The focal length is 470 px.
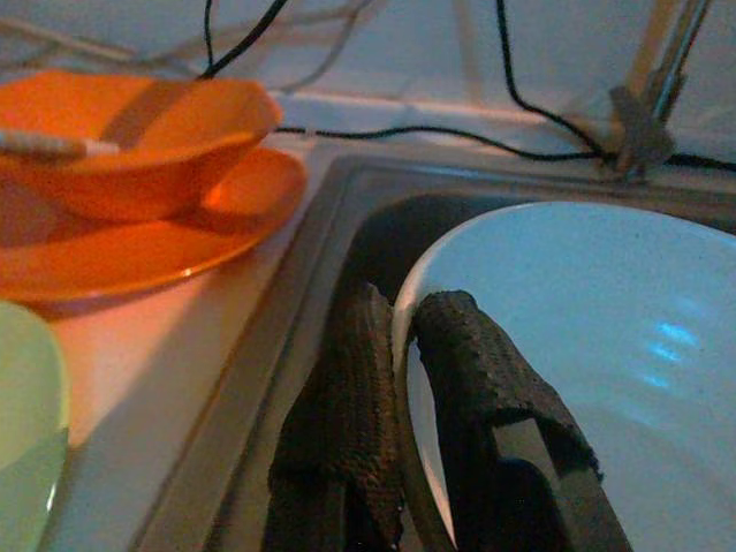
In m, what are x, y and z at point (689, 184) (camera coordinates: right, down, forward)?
(0.286, -0.081, 0.407)

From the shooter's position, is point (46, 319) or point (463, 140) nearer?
point (46, 319)

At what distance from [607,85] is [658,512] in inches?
15.20

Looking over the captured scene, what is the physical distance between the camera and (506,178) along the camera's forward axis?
39.3 cm

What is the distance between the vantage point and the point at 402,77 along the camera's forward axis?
432 millimetres

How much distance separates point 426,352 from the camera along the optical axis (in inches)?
3.30

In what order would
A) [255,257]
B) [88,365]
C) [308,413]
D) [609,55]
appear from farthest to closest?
[609,55]
[255,257]
[88,365]
[308,413]

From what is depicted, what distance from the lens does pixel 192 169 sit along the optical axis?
0.249m

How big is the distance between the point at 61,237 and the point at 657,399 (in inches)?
11.91

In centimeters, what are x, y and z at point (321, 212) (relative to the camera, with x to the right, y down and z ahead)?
(-3.1, -4.3, 31.9)

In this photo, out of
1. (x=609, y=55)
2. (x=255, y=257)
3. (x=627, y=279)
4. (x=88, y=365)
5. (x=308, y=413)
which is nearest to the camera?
(x=308, y=413)

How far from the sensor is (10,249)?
0.828ft

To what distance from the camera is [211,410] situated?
6.98 inches

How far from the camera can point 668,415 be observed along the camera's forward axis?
0.494ft

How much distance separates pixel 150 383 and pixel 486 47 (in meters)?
0.382

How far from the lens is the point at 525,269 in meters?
0.150

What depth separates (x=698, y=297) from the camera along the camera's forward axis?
0.152m

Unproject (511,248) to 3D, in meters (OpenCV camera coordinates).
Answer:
(0.045, -0.009, 0.145)

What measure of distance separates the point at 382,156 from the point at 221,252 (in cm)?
20.2

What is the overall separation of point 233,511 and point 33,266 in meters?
0.182

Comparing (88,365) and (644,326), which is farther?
(88,365)

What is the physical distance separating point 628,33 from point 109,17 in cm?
45.7

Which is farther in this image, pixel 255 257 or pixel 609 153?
pixel 609 153
